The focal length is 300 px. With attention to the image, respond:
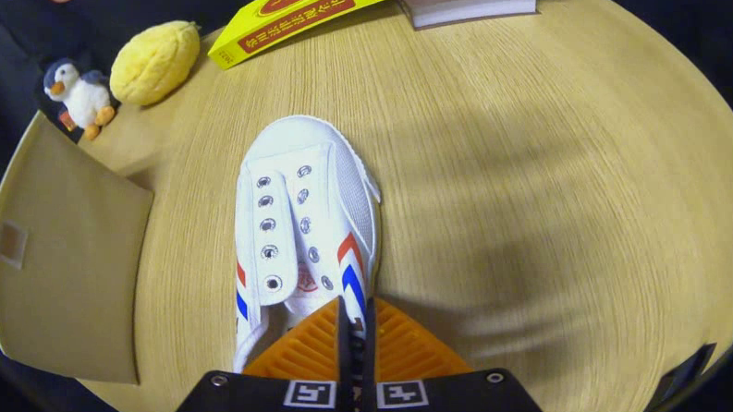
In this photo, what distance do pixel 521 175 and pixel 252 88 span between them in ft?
0.993

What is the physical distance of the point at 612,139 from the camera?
0.557 ft

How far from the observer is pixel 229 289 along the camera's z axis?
20.2 centimetres

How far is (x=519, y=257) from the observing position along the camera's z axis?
0.161 m

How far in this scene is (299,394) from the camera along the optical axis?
68 mm

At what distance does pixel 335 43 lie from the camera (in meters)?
0.308

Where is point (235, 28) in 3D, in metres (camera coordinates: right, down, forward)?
(-0.191, -0.292, 0.337)

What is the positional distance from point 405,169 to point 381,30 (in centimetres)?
22.2

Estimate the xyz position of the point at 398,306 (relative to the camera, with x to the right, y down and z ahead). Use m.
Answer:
(0.019, 0.067, 0.168)

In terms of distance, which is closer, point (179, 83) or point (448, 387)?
point (448, 387)

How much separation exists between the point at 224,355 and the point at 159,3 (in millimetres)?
774

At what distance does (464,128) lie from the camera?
21.0cm

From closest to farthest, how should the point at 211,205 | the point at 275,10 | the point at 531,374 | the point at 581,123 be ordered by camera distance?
the point at 531,374
the point at 581,123
the point at 211,205
the point at 275,10

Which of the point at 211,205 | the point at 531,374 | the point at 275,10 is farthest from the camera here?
the point at 275,10

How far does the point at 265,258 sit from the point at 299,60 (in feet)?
0.913

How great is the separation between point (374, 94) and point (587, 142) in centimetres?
18.4

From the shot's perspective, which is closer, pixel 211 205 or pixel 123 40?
pixel 211 205

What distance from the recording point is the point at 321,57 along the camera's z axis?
0.993 ft

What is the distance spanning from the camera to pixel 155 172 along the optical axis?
0.301m

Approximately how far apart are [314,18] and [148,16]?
0.533 meters

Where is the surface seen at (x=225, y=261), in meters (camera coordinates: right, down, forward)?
(-0.108, 0.052, 0.214)

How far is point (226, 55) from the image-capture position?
0.337 meters

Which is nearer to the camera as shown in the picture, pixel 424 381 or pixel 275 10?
pixel 424 381
